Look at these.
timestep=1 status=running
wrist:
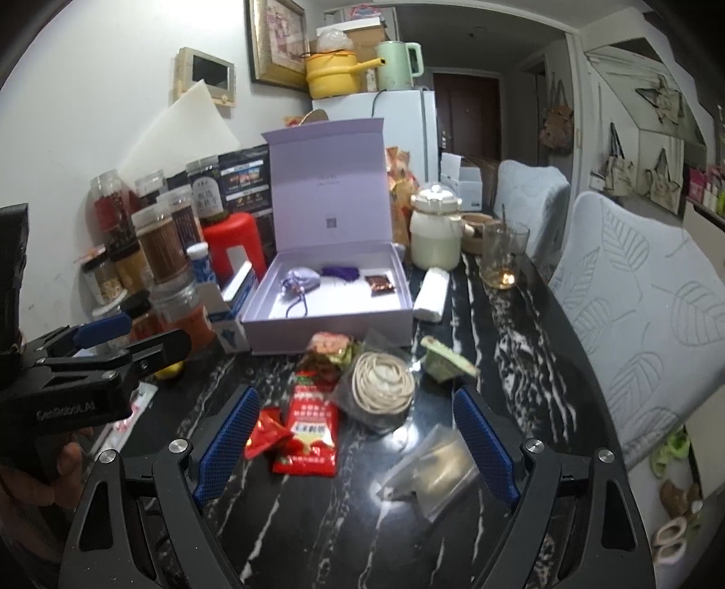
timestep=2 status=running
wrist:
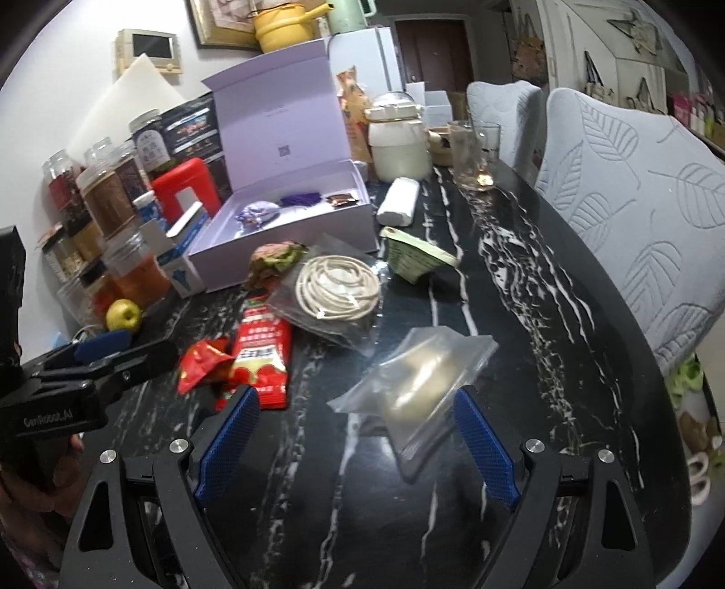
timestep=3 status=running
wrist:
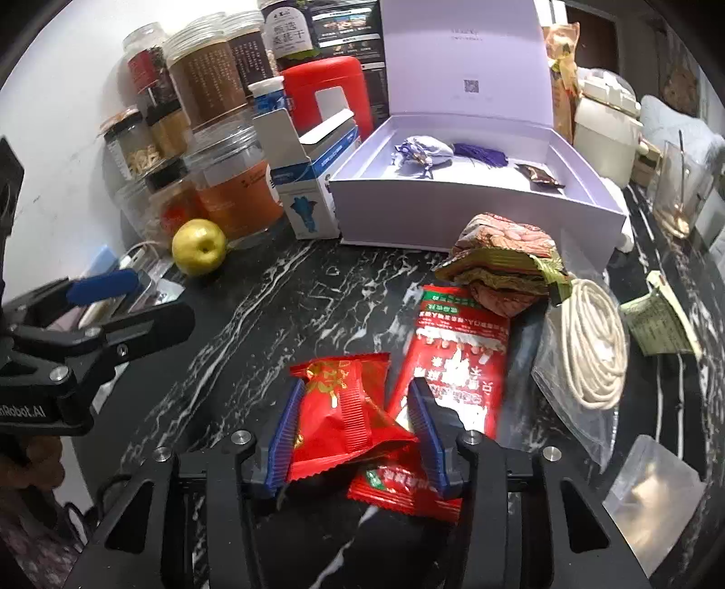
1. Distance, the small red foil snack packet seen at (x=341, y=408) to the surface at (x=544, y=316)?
Around 5.4 in.
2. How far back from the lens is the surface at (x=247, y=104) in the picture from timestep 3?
Roughly 7.4 in.
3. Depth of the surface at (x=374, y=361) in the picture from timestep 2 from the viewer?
It's about 8.1 in away.
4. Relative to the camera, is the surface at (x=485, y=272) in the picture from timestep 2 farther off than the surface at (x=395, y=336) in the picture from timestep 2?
Yes
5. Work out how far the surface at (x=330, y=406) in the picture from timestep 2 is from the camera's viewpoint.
The depth is 7.3 in.
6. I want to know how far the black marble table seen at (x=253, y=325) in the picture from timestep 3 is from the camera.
Its depth is about 7.4 in.
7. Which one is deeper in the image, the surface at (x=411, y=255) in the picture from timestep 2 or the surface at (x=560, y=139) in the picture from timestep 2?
That would be the surface at (x=560, y=139) in the picture from timestep 2.
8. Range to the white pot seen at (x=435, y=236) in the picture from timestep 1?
The depth is 18.1 in.
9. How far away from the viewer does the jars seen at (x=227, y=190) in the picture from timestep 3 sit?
Depth: 8.1 in.
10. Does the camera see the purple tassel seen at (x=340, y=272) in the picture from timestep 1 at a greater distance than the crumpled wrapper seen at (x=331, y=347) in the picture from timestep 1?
Yes
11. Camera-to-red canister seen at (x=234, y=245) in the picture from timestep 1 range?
Looks like 16.0 in.
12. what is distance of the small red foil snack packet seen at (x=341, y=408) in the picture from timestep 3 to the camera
About 4.0 in.
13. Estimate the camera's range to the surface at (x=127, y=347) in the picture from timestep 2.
7.0 in from the camera.
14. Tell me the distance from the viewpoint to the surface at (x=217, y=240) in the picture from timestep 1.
Somewhere near 15.6 in.
